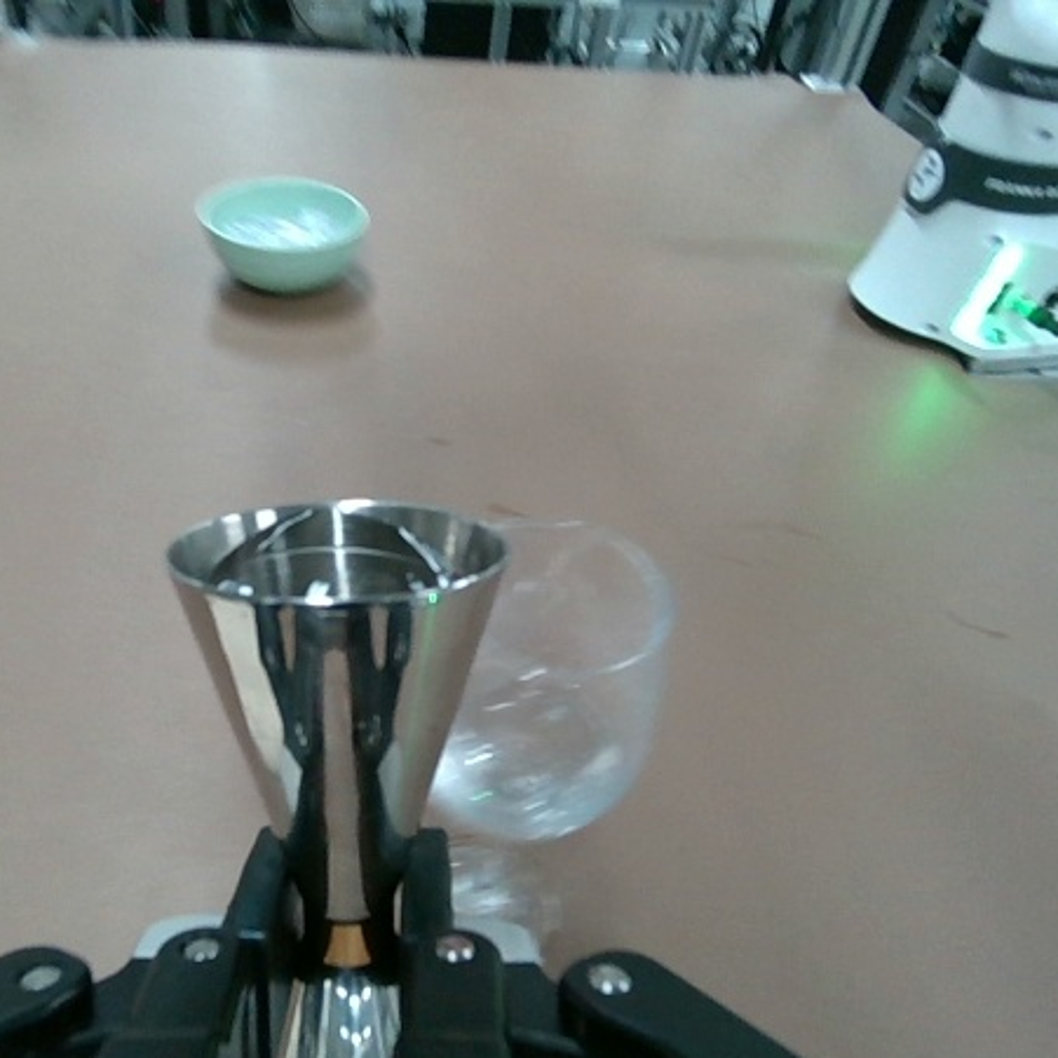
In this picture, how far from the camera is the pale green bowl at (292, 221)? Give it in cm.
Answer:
I'd say 78.5 centimetres.
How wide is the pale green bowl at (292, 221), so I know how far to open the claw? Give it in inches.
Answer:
It measures about 4.7 inches.
